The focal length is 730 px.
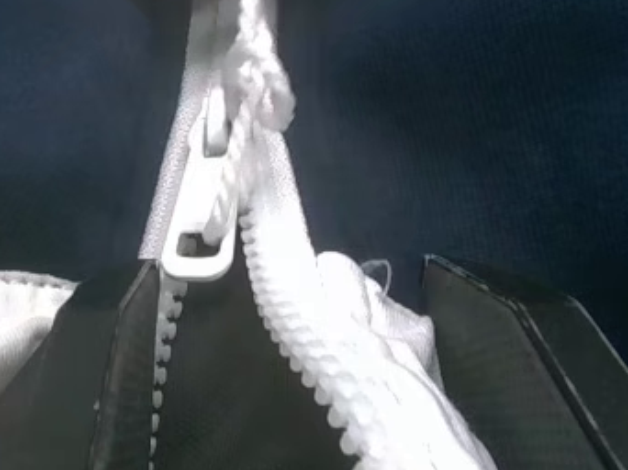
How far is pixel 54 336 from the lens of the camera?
7.1 centimetres

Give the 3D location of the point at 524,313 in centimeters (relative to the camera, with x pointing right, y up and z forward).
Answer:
(2.1, -0.8, 7.8)

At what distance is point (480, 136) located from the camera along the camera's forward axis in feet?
0.348

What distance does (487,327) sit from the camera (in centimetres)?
8.3

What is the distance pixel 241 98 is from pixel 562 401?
0.187ft

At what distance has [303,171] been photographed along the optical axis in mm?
107

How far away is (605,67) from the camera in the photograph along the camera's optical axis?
0.100 m

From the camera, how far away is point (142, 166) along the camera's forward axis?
103mm

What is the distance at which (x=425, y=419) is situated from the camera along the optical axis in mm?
81

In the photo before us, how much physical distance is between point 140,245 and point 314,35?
43 millimetres

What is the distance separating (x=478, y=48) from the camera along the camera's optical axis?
106mm

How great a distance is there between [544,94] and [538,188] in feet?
0.042

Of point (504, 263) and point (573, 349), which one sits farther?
point (504, 263)

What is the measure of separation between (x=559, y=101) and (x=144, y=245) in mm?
59

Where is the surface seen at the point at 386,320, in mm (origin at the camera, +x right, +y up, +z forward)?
(9, -11, 95)

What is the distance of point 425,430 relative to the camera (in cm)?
7.9

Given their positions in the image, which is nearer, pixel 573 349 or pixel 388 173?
pixel 573 349

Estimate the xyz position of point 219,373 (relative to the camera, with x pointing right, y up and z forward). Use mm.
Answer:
(-12, -18, 91)

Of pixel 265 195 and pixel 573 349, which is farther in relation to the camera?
pixel 265 195
